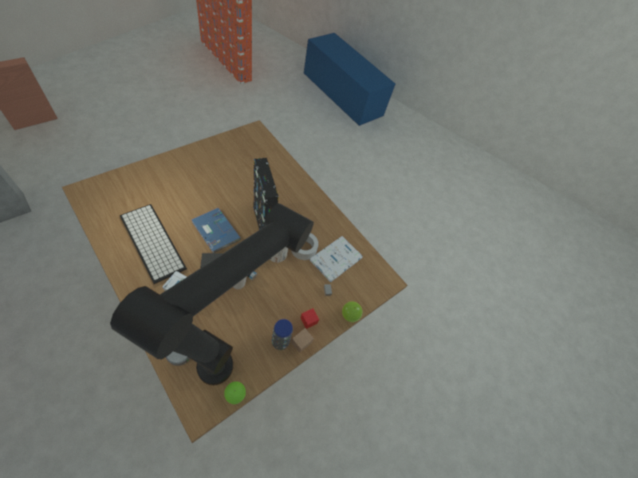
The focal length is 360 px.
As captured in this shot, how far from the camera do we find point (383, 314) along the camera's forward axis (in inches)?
88.29

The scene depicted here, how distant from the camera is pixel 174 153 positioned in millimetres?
1706

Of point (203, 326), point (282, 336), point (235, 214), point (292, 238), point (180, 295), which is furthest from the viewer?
point (235, 214)

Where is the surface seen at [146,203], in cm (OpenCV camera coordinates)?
(-74.1, -15.2, 152.8)

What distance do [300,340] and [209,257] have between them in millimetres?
475

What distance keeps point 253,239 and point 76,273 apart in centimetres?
181.7

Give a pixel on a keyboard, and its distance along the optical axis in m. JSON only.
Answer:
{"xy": [152, 243], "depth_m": 1.412}

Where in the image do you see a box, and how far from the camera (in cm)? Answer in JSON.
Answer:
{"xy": [302, 340], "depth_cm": 126.2}

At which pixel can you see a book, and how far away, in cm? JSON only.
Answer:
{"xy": [215, 230], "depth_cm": 148.9}

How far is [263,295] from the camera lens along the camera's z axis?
4.543 feet

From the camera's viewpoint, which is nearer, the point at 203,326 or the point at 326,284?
the point at 203,326

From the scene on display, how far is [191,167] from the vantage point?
167.5cm

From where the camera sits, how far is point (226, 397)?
3.706 ft

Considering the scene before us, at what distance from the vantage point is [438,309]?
2.32m

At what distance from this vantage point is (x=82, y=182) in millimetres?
1536

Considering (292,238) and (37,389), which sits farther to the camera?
(37,389)

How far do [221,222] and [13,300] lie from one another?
54.40 inches

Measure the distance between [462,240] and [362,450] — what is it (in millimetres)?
1620

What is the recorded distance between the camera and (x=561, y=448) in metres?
1.97

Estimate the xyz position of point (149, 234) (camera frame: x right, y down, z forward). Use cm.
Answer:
(-68.1, -1.8, 143.1)
